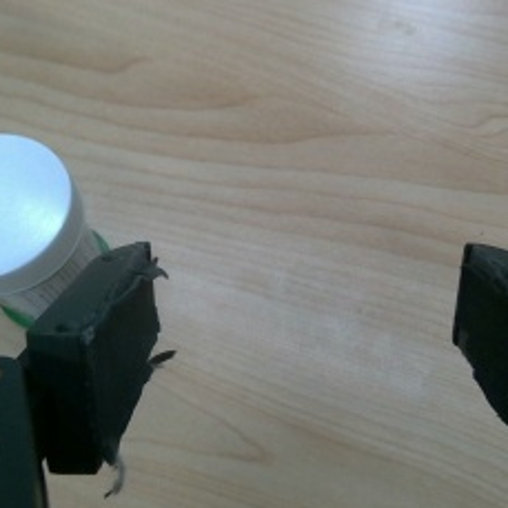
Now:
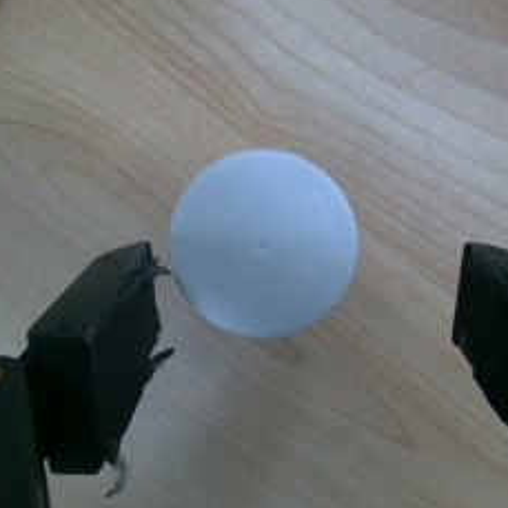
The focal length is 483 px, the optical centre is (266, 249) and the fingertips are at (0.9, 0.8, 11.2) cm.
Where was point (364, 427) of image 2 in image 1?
[211, 455]
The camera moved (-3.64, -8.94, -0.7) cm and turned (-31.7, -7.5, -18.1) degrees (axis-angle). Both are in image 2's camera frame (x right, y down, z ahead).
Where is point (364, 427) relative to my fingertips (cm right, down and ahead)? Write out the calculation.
Same point in image 1: (211, 455)
Lens distortion: small
Without the rotation = (211, 455) rotated by (31.7, 7.5, 18.1) degrees = (261, 164)
Shift in y = 164 − 427 = -263 px
Pixels from centre = 164 − 249 = -85 px
Depth = (focal length × move down − pixels from centre × move ahead) ÷ shift = (483 × (-8.94) − (-85) × (-0.7)) ÷ (-263) = (-4318.02 − 59.5) ÷ (-263) = -4377.52 ÷ (-263) = 16.6 cm
Right of the camera = (x − centre x) × depth ÷ focal length = (364 − 266) × 16.6 ÷ 483 = 3.4 cm
Down from the camera = (y − centre y) × depth ÷ focal length = (427 − 249) × 16.6 ÷ 483 = 6.1 cm
Offset = (right, down, depth) − fingertips = (3.4, 6.1, 16.6) − (0.9, 0.8, 11.2) = (2.5, 5.3, 5.4) cm
Is that point where the fingertips would close? no
